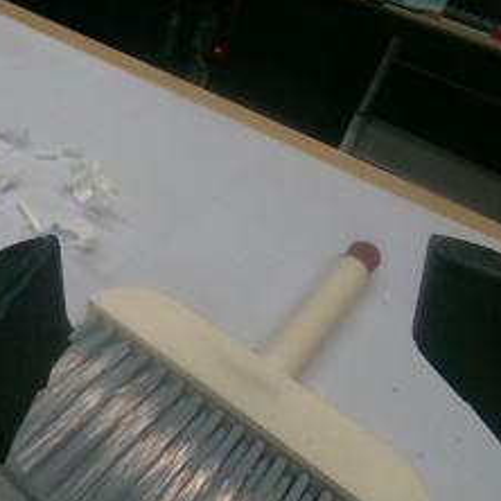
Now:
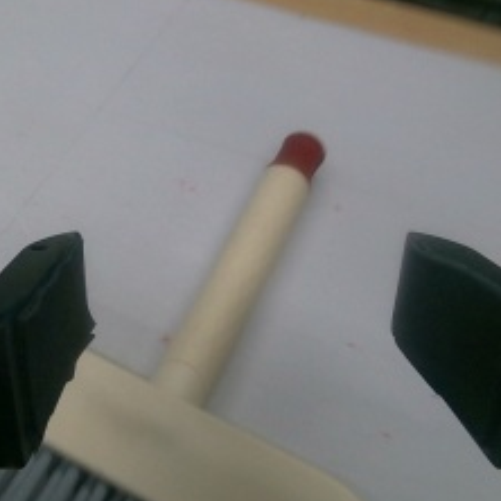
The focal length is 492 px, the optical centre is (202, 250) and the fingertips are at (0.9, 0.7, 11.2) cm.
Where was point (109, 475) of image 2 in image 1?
[225, 402]
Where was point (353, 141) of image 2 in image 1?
[399, 263]
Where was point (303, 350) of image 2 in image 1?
[359, 382]
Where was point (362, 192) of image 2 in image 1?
[404, 295]
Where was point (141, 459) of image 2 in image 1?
[250, 396]
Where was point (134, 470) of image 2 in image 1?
[245, 401]
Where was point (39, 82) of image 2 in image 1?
[170, 173]
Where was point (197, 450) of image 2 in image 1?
[291, 406]
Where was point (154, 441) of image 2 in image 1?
[262, 389]
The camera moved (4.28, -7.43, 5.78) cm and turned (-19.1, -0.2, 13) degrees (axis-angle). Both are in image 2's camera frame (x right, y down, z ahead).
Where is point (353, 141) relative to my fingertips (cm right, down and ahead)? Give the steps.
Same point in image 1: (399, 263)
Lens distortion: small
Corrected for the turn = (399, 263) rotated by (19.1, 0.2, -13) degrees = (392, 46)
Parallax in y = 46 - 141 = -95 px
Pixels from centre = 46 - 250 = -204 px
Depth = (focal length · move down - pixels from centre · move ahead) / parallax = (492 · (-7.43) - (-204) · 5.78) / (-95) = (-3655.56 - (-1179.12)) / (-95) = -2476.44 / (-95) = 26.1 cm
Right of the camera = (x - centre x) · depth / focal length = (353 - 202) · 26.1 / 492 = 8.0 cm
Down from the camera = (y - centre y) · depth / focal length = (141 - 250) · 26.1 / 492 = -5.8 cm
Offset = (right, down, depth) - fingertips = (8.0, -5.8, 26.1) - (0.9, 0.7, 11.2) = (7.1, -6.5, 14.9) cm
Between the fingers? no
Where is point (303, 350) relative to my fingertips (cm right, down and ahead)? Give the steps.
Same point in image 1: (359, 382)
Lens distortion: small
Corrected for the turn = (359, 382) rotated by (19.1, 0.2, -13) degrees = (364, 178)
Parallax in y = 178 - 350 = -172 px
Pixels from centre = 178 - 250 = -72 px
Depth = (focal length · move down - pixels from centre · move ahead) / parallax = (492 · (-7.43) - (-72) · 5.78) / (-172) = (-3655.56 - (-416.16)) / (-172) = -3239.4 / (-172) = 18.8 cm
Right of the camera = (x - centre x) · depth / focal length = (303 - 202) · 18.8 / 492 = 3.9 cm
Down from the camera = (y - centre y) · depth / focal length = (350 - 250) · 18.8 / 492 = 3.8 cm
Offset = (right, down, depth) - fingertips = (3.9, 3.8, 18.8) - (0.9, 0.7, 11.2) = (3.0, 3.1, 7.6) cm
Between the fingers? no
